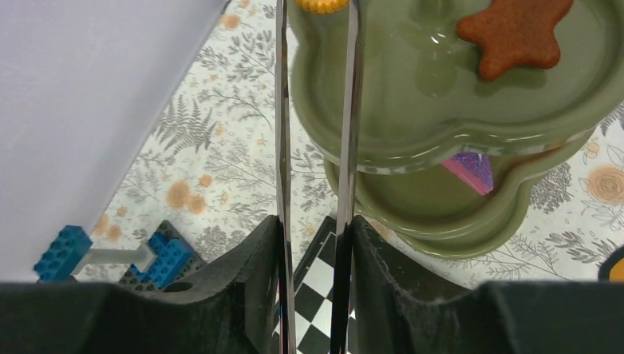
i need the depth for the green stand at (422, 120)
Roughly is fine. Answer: 19 cm.
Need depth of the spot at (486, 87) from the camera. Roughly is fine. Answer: Looks like 18 cm.
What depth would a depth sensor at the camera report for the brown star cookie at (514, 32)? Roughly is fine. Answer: The brown star cookie at (514, 32) sits about 17 cm away.
